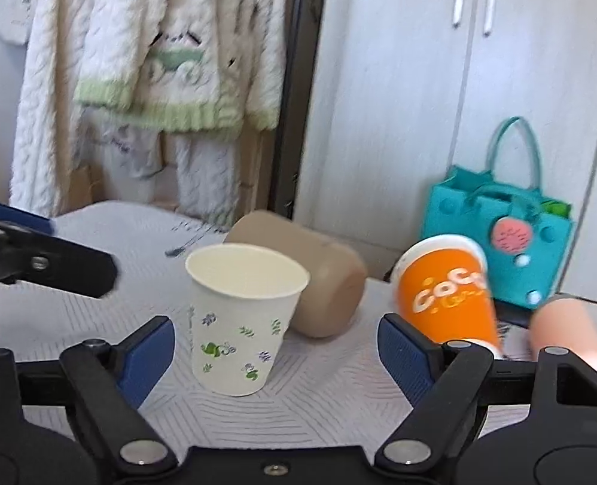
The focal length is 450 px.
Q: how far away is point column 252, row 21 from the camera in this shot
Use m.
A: 0.934 meters.
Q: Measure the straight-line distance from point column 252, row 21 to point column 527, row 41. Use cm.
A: 63.0 centimeters.
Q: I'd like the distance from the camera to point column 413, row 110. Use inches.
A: 37.6 inches.
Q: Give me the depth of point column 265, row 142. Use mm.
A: 1242 millimeters.
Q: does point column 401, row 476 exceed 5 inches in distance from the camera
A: No.
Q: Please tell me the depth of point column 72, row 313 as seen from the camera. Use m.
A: 0.311 meters.
